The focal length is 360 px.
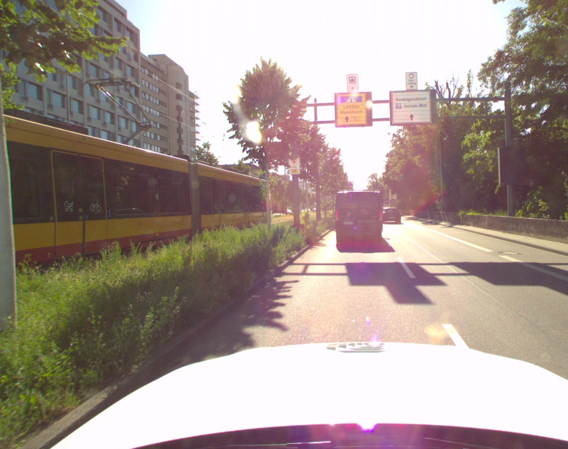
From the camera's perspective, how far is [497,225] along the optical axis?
1692cm

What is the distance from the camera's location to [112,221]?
1051 cm

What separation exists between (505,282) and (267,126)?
9461mm

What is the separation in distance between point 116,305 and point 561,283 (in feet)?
24.1

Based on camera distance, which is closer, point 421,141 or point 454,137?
point 454,137

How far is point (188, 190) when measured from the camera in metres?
14.5

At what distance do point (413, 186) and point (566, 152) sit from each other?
128ft

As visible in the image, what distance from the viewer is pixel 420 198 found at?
45137 millimetres

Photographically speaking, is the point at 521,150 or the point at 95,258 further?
the point at 521,150

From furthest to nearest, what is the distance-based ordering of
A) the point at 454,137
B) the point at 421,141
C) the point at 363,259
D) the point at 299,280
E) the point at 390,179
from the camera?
the point at 390,179 > the point at 421,141 > the point at 454,137 > the point at 363,259 > the point at 299,280

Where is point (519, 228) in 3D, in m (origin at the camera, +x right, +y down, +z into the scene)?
(10.58, 0.22, 14.37)

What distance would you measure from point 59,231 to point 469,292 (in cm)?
868

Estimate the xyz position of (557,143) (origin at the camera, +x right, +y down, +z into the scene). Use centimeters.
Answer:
(1386, -401, 1565)

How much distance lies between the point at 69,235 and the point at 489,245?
1246 cm

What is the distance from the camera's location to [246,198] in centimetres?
2121

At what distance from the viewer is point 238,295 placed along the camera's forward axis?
6083mm

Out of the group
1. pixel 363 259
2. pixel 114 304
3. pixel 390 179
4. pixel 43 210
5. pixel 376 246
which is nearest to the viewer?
pixel 114 304

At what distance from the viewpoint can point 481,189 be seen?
25084 millimetres

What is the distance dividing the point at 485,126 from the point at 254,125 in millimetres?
13872

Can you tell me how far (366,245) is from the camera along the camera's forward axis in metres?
13.2

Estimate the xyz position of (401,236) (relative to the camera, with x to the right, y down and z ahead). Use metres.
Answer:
(5.79, 0.58, 16.59)

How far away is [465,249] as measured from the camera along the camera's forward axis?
10979 millimetres

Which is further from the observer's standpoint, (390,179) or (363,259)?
(390,179)
